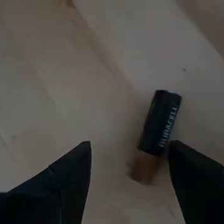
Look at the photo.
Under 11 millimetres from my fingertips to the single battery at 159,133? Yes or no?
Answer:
no
